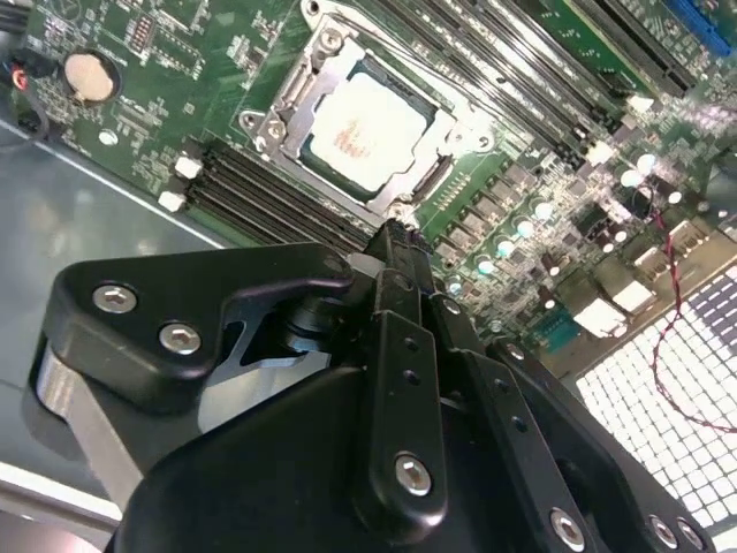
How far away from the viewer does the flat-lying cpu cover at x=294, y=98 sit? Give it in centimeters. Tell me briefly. Around 19.9 centimeters.
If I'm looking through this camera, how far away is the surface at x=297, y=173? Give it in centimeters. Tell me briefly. 22.2 centimeters from the camera.
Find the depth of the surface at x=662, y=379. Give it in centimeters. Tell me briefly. Roughly 20.6 centimeters.
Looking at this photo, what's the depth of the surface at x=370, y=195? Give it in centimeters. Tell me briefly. 22.4 centimeters, roughly.
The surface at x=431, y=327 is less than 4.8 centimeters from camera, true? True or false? False.
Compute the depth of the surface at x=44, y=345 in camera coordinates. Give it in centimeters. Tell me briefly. Somewhere near 7.0 centimeters.
